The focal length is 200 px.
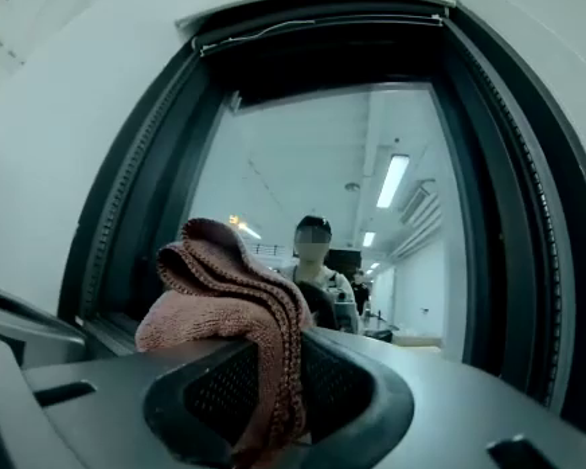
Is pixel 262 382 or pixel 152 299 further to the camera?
pixel 152 299

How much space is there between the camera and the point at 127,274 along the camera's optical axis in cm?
33.7

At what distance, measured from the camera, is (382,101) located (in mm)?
1425

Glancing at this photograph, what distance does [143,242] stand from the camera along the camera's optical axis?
37.4cm

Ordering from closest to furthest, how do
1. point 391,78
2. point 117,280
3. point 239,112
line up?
point 117,280 < point 391,78 < point 239,112

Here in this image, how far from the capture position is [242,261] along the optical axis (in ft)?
0.355

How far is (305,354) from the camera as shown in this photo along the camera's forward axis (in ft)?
0.313

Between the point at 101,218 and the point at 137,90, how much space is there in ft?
0.997

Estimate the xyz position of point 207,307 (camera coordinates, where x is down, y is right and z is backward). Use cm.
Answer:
(3.5, -4.0, -9.0)

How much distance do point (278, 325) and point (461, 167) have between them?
0.469 metres

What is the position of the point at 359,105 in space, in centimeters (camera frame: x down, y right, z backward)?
(-116.1, 60.7, -160.2)

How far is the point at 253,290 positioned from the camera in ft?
0.325

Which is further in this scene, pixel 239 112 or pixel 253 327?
pixel 239 112

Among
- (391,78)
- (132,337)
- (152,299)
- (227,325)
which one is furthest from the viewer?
(391,78)

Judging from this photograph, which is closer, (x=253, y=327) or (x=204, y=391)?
(x=204, y=391)

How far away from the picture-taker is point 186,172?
481mm

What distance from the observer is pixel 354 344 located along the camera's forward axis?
0.082 meters

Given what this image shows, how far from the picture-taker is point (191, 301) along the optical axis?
92 mm

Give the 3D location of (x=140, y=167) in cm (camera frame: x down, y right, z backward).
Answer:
(-13.9, -31.6, -34.9)

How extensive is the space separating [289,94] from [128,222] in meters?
0.615

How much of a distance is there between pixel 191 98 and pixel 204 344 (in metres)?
0.608

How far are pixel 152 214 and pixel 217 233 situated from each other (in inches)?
15.38

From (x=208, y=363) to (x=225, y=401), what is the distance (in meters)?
0.022
